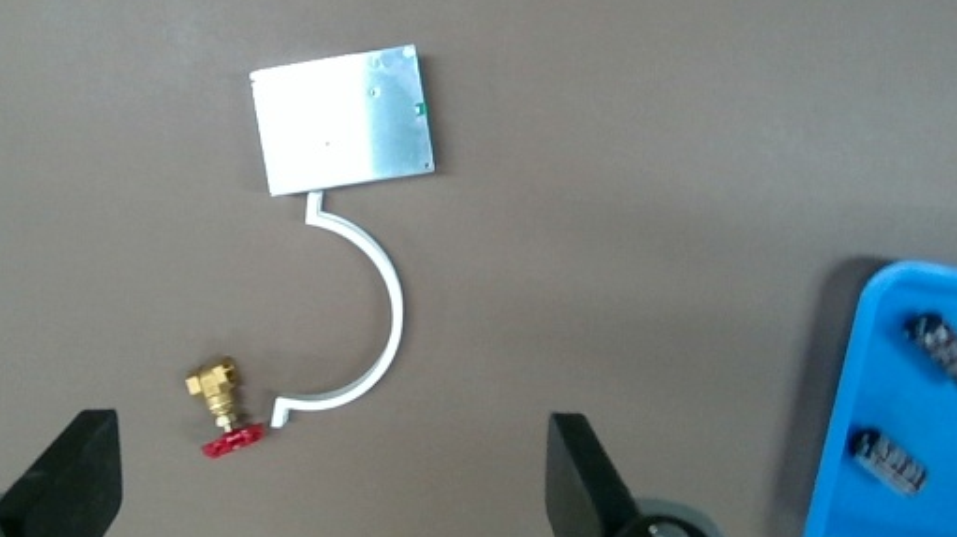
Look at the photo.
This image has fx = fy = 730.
What is the remaining forward travel for the fingers to reach the silver plate located at (341,118) in cm? Leave out the unit.
=> 40.6
Camera distance of the white curved clip located at (396,317) in cm? Leave out the unit.
=> 58.4
In this wrist-cam shot, is the white curved clip located at (396,317) on the left or the right side of the fingers?
=> right
